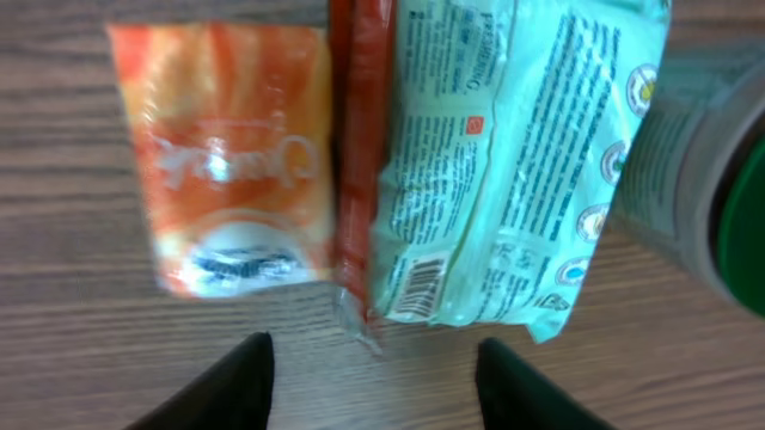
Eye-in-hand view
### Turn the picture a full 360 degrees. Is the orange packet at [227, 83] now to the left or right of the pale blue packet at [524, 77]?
left

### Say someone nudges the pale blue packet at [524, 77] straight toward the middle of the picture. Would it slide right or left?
left

